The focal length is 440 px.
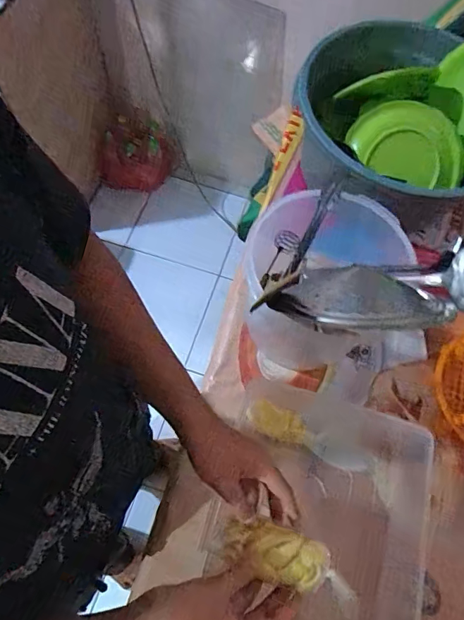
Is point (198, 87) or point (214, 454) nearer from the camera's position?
point (214, 454)

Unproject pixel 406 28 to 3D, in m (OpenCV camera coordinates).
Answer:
(0.349, -0.562, 0.871)

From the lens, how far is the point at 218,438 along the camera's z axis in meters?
0.476

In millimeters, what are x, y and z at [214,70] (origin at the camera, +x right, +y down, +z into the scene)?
(-62, -822, 1500)

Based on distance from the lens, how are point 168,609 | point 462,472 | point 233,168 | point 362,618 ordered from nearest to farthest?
point 168,609 → point 362,618 → point 462,472 → point 233,168

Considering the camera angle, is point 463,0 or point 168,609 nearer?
point 168,609

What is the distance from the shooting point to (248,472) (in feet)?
1.622

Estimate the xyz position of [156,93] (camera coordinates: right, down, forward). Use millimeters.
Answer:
(-276, -788, 1587)

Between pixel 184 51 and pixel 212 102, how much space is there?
7.54 inches

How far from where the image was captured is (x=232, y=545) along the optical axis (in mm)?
489

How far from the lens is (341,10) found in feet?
4.610

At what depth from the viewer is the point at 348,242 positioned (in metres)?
0.753

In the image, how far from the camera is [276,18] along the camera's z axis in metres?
1.258

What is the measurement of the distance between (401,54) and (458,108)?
0.166 metres

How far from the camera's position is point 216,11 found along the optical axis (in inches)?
52.20

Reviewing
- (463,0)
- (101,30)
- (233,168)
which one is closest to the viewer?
(463,0)

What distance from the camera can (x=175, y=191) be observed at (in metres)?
1.821

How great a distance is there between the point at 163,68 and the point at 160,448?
129.3 cm

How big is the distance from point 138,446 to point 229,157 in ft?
3.728

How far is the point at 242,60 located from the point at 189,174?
542 mm

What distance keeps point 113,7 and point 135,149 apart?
18.29 inches

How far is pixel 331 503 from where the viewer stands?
0.709m

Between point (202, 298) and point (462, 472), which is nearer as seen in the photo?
point (462, 472)
